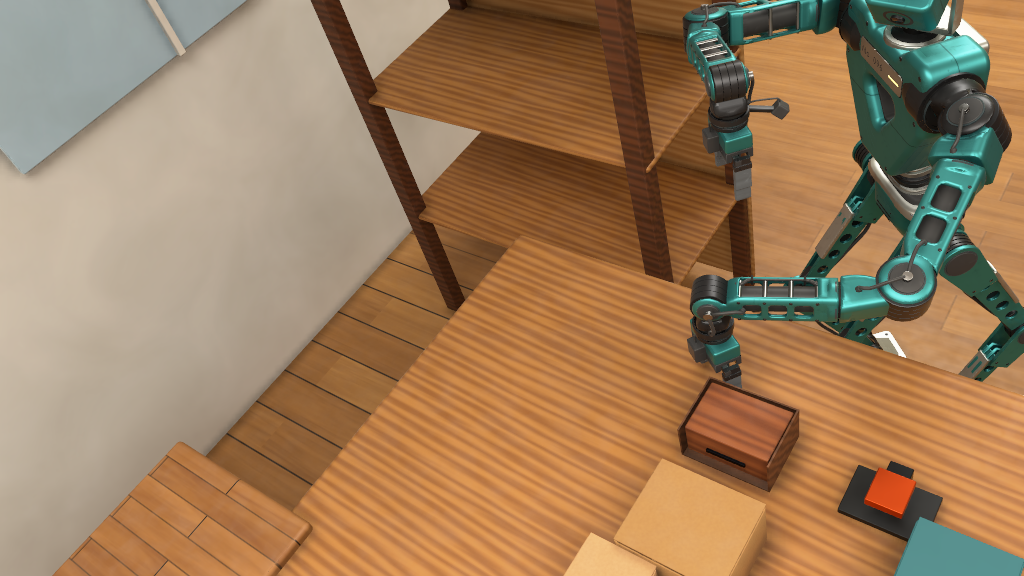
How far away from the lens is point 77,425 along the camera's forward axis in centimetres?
238.9

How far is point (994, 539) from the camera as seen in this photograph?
129.9 cm

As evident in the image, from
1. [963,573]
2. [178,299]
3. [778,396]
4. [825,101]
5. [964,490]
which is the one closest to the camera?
[963,573]

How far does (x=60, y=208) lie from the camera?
2.173 m

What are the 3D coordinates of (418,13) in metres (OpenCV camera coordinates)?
(-0.319, -0.938, 2.983)

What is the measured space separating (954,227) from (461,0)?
1.604 metres

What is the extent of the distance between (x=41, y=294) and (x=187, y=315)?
44.6 centimetres

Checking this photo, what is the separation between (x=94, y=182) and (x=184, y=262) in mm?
370

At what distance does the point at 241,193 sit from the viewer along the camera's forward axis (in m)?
2.605

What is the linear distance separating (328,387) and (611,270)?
4.443 feet

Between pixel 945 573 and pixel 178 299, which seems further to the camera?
pixel 178 299

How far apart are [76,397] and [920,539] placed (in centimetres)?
208.7

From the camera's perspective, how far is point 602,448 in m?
1.561

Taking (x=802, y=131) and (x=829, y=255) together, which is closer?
(x=829, y=255)

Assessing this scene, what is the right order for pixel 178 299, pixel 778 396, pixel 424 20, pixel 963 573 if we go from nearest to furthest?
1. pixel 963 573
2. pixel 778 396
3. pixel 178 299
4. pixel 424 20

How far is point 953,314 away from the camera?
2.488m

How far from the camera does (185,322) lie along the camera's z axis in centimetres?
257.9

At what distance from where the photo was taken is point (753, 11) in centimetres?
168.0

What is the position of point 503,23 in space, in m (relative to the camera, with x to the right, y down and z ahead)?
(-0.024, -0.733, 2.420)

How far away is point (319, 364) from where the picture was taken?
2.943 meters

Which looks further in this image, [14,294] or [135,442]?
[135,442]

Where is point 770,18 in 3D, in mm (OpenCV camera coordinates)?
(503, -524, 1698)

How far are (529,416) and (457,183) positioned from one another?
47.44 inches
